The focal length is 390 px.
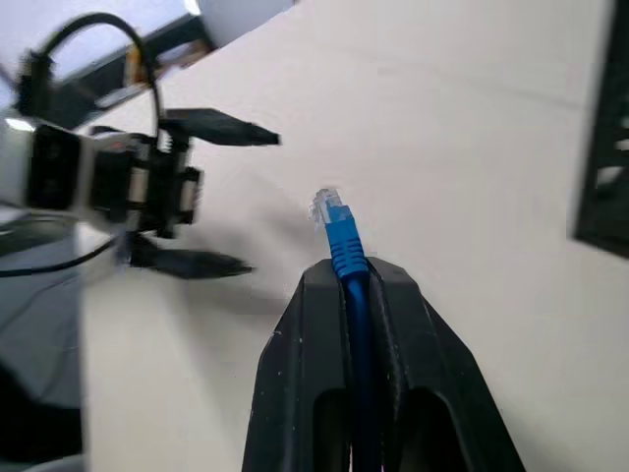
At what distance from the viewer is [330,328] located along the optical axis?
0.217 feet

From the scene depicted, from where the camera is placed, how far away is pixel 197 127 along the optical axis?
0.736ft

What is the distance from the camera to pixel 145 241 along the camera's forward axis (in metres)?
0.252

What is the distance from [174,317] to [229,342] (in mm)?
55

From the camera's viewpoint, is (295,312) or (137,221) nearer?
(295,312)

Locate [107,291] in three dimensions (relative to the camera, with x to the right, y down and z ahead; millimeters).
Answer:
(-167, 47, 317)

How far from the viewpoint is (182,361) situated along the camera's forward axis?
0.242 m

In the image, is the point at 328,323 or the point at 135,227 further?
the point at 135,227

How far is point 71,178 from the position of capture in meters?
0.218

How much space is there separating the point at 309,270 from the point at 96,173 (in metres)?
0.194

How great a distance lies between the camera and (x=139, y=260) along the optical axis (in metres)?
0.250

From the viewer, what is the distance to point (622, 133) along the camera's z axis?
0.488 feet

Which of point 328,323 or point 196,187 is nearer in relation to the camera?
point 328,323

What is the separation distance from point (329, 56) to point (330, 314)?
1.640ft

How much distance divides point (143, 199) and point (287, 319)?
18.7cm

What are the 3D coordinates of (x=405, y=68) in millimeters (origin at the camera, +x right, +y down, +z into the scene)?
(99, -173, 399)

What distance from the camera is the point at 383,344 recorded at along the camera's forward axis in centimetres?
6.6
